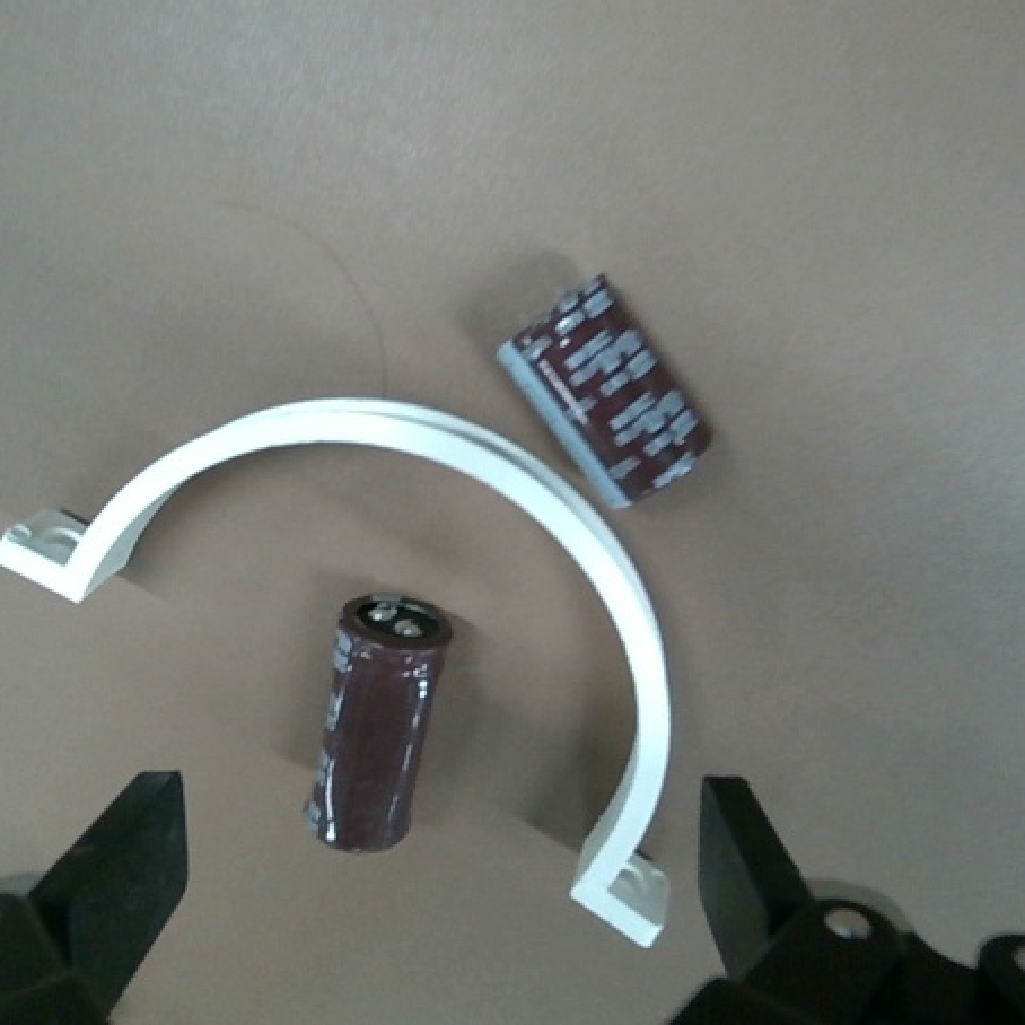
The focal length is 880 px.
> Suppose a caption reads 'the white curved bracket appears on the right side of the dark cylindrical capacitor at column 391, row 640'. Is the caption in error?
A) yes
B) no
A)
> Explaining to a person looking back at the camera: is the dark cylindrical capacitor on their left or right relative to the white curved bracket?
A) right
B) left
B)
